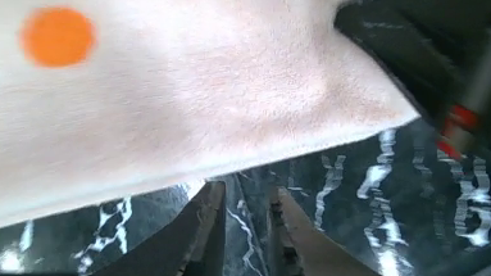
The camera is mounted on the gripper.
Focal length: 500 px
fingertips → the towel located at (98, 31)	105 mm
